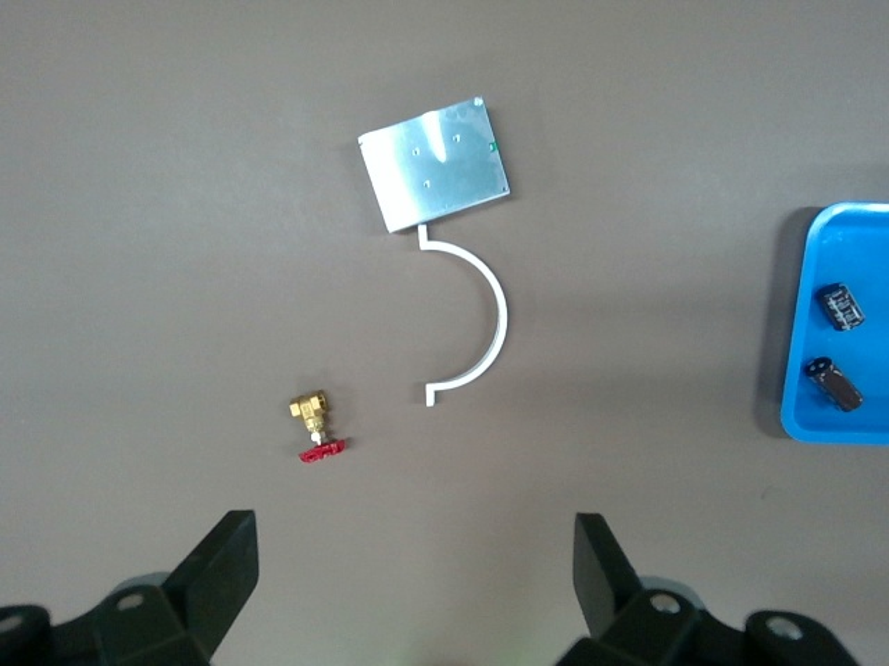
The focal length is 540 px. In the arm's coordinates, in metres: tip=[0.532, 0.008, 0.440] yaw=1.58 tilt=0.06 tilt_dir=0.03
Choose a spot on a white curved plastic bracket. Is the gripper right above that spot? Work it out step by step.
White curved plastic bracket: pixel (431, 246)
Going straight down, the gripper lands at: (439, 337)
Gap right in the image ≈ -0.005 m
Gap up in the image ≈ 0.101 m
Image right, in the arm's axes = (cos(yaw), sin(yaw)) = (cos(1.58), sin(1.58)) = (-0.009, 1.000)
Image up, in the arm's axes = (-sin(yaw), cos(yaw)) = (-1.000, -0.009)
Move = gap right × image right + gap up × image up = -0.005 × (-0.009, 1.000) + 0.101 × (-1.000, -0.009) = (-0.101, -0.006) m
Target = tip + move = (0.532, 0.008) + (-0.101, -0.006) = (0.431, 0.002) m
Length of the move = √((-0.101)² + (-0.006)²) = 0.101 m
Lined up (within 0.02 m)? 0.101 ≥ 0.02, so no
